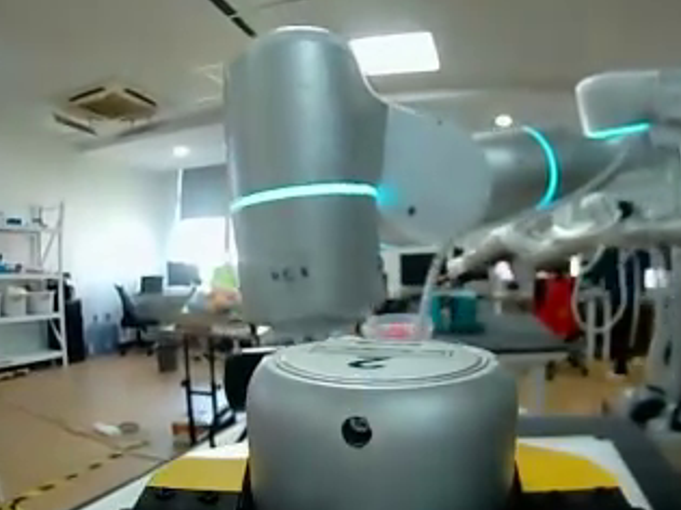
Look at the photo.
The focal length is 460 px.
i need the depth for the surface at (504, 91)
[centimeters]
Roughly 362.1cm.
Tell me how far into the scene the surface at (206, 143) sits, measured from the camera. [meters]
4.973m from the camera.
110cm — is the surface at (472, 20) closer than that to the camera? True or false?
false
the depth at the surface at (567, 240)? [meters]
It's about 1.467m away.
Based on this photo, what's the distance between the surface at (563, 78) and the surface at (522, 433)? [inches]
Around 141.6in.
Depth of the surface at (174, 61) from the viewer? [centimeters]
Roughly 316.5cm.
